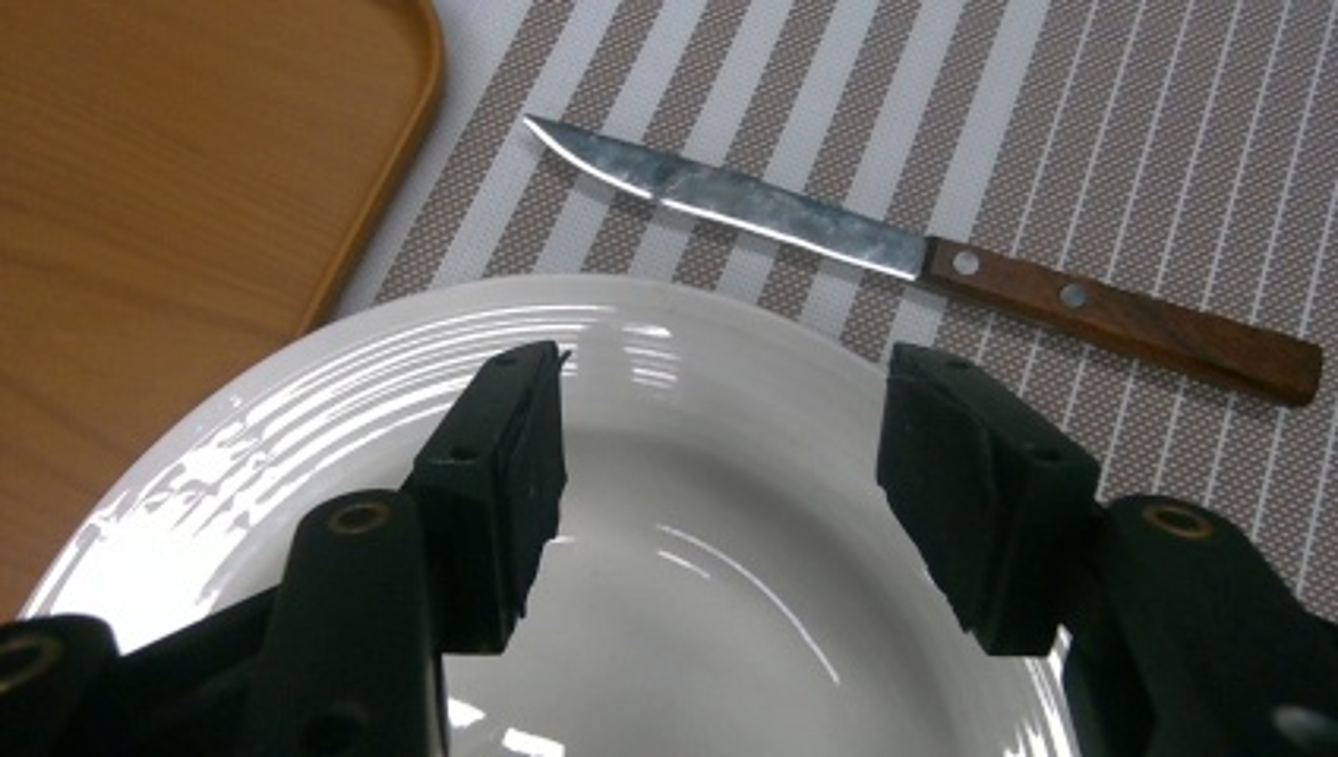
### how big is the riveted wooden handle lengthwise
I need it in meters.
0.096 meters

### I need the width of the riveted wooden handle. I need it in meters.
0.014 meters

